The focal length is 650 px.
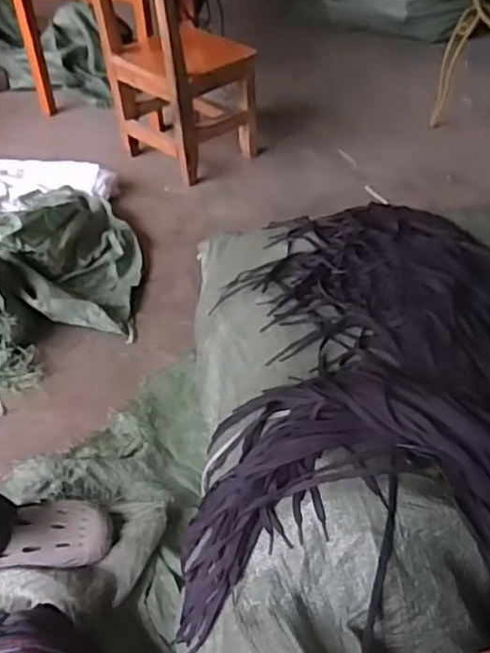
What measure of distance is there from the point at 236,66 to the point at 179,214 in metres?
0.426

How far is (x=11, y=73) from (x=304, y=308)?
6.239 ft

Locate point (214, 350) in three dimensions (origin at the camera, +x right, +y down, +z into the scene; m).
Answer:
(-0.044, 0.037, 0.981)

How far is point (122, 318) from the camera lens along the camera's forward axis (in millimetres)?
1408

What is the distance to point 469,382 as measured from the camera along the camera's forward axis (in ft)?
2.457

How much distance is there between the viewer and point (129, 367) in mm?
1300

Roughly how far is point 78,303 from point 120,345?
11.7cm

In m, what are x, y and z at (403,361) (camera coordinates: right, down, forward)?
(0.206, 0.045, 0.831)

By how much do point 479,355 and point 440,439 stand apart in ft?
0.534

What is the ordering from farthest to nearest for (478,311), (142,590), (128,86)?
(128,86)
(142,590)
(478,311)

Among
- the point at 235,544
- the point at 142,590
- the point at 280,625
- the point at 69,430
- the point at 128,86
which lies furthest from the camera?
the point at 128,86

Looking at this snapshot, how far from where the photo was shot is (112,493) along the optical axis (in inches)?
41.37

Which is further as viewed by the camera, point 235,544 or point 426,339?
point 426,339

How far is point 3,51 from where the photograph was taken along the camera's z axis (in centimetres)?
257.1

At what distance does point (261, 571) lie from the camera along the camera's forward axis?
2.077 ft

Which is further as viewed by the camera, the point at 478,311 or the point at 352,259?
the point at 352,259

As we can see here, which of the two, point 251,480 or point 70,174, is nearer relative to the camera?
point 251,480

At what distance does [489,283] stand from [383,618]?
1.609ft

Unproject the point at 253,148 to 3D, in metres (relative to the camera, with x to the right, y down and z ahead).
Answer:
(0.033, -0.505, 2.013)

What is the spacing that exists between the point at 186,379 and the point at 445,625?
78.6cm

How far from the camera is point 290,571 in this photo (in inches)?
24.43

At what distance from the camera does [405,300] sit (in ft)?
2.880

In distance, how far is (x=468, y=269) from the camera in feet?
2.945
